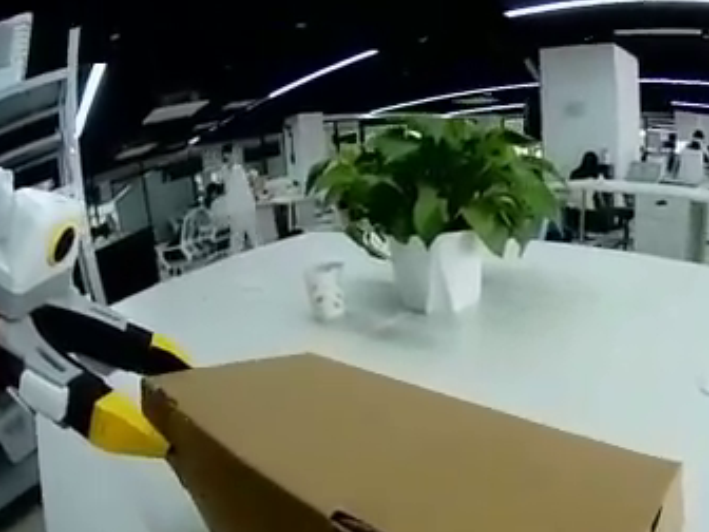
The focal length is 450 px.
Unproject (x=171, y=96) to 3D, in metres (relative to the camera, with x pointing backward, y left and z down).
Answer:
(-5.372, 2.544, -2.358)

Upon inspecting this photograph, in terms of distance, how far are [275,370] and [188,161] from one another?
6988 mm

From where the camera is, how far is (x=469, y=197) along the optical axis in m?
0.62

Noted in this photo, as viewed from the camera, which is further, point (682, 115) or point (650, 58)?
point (682, 115)

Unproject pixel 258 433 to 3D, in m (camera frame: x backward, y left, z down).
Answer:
(-0.173, 0.042, 0.066)

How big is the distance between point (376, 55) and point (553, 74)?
213.0cm

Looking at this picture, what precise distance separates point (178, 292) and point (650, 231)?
2992 millimetres

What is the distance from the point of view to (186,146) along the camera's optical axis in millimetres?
6512

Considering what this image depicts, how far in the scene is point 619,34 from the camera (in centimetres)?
412.7

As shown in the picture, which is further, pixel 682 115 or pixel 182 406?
pixel 682 115

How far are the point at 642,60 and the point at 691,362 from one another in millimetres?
6207

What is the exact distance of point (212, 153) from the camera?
660.7 cm

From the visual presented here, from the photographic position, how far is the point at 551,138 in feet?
15.96

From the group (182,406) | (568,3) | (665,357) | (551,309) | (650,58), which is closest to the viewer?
(182,406)

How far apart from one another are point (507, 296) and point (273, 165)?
21.408 feet

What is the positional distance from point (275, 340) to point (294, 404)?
1.634 ft

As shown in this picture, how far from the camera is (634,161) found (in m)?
4.57

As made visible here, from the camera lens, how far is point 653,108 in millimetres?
5361

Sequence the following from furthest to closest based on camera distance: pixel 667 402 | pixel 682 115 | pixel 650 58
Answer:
pixel 682 115 > pixel 650 58 > pixel 667 402

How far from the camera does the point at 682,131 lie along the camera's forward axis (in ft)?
16.84

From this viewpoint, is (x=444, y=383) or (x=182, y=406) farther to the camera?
(x=444, y=383)

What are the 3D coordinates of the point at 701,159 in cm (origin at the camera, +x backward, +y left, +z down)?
(-405.0, -391.3, -156.0)

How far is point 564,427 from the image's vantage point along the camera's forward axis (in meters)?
0.34
